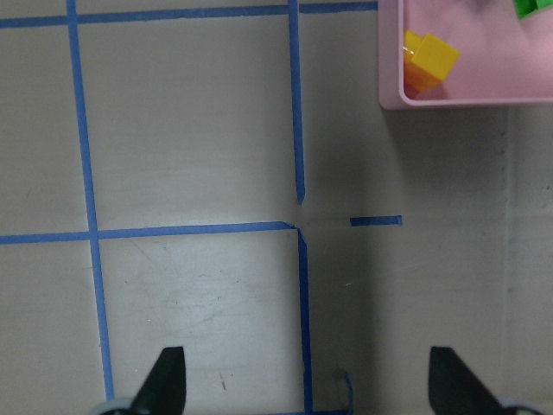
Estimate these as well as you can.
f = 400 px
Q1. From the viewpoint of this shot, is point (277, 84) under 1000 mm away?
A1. Yes.

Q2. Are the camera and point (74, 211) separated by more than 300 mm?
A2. Yes.

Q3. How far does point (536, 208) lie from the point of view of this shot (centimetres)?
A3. 46.4 cm.

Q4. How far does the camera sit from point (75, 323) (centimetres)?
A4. 47.2 cm.

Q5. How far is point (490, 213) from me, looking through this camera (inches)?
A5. 18.3 in.

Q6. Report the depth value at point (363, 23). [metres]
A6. 0.438 m.

